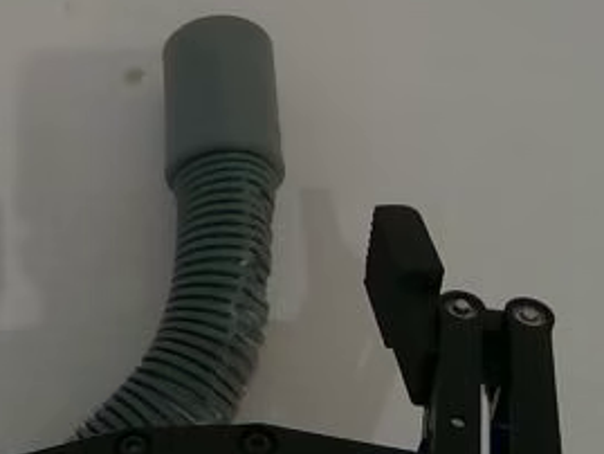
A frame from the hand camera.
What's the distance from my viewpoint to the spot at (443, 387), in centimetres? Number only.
14.7
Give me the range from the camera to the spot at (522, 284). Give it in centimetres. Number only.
19.6
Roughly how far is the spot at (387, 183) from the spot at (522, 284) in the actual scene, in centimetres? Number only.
3.5
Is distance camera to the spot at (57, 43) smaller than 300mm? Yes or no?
Yes.
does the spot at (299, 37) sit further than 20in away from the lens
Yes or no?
No.
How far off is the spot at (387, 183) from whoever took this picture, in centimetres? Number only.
20.2
